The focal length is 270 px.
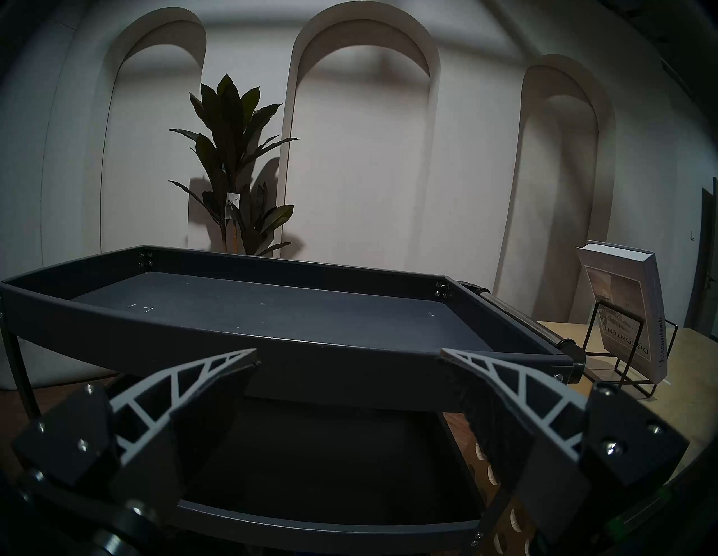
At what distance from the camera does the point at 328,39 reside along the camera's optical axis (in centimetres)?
143.3

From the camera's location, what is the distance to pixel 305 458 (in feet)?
1.429

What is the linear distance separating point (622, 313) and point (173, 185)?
208.1cm

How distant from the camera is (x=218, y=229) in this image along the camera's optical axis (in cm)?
146.8

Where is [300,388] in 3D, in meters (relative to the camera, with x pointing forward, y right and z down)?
(0.227, -0.046, 0.095)

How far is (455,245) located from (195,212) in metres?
1.471

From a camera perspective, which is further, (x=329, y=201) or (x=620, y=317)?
(x=329, y=201)

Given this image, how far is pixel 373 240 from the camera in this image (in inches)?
66.75

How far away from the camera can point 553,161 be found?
1.622 meters

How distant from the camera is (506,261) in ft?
5.720

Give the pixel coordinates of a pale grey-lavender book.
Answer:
[632, 307]

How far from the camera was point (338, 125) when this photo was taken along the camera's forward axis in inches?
60.95

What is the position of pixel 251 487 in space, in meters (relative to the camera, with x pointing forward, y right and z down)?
(0.366, -0.156, 0.319)

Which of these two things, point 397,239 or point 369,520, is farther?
point 397,239

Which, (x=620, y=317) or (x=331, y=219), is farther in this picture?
(x=331, y=219)

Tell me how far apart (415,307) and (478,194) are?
1.220 m

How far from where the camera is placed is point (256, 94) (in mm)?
1043

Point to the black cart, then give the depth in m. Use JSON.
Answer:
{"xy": [272, 306], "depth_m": 0.440}

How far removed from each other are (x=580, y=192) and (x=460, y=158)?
3.376 feet
